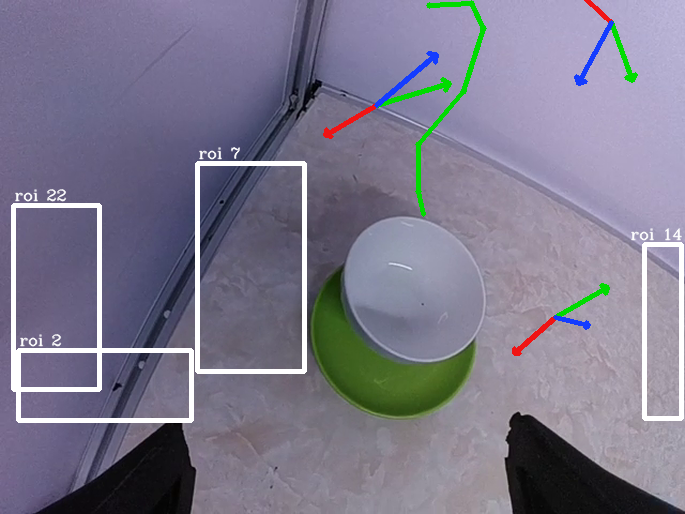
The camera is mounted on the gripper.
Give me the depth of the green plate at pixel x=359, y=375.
30.4 cm
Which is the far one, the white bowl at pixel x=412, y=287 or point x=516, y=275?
point x=516, y=275
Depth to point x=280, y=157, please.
39.9 cm
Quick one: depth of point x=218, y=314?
31.1 cm
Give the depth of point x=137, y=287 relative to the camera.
29.1 cm
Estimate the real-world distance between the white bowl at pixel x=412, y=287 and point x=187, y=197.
21.9 cm
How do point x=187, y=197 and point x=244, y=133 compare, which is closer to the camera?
point x=187, y=197
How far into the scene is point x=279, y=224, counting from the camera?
36.2 cm
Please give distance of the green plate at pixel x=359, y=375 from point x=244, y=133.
27.9 cm
